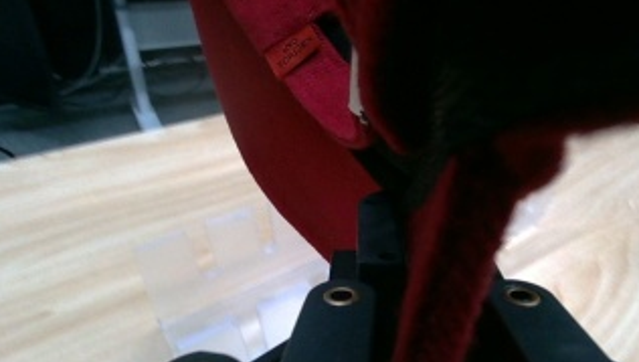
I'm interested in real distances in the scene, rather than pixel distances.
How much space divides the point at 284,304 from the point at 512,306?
0.523 ft

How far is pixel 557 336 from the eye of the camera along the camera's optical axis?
0.190 ft

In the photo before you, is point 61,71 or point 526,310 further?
point 61,71

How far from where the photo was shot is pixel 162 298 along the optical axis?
0.25m

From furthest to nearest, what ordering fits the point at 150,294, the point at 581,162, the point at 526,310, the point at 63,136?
the point at 63,136
the point at 581,162
the point at 150,294
the point at 526,310

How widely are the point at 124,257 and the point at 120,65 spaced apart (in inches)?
64.32

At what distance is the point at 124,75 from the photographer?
5.799 ft

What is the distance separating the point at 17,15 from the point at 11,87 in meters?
0.29

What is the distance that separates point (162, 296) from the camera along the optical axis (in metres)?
0.25

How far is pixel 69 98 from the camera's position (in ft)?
5.48

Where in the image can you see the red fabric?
(278, 120)

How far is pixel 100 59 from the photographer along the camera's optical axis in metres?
1.67

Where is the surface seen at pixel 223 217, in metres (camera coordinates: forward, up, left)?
(0.250, -0.021, 0.053)

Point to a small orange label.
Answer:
[294, 53]

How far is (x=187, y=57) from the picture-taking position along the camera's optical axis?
78.78 inches

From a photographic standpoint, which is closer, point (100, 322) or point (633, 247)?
point (100, 322)

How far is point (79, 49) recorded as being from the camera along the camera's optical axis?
1618 millimetres

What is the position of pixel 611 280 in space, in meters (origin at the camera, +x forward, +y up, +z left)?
(0.305, -0.075, -0.221)

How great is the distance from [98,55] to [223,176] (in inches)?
59.52
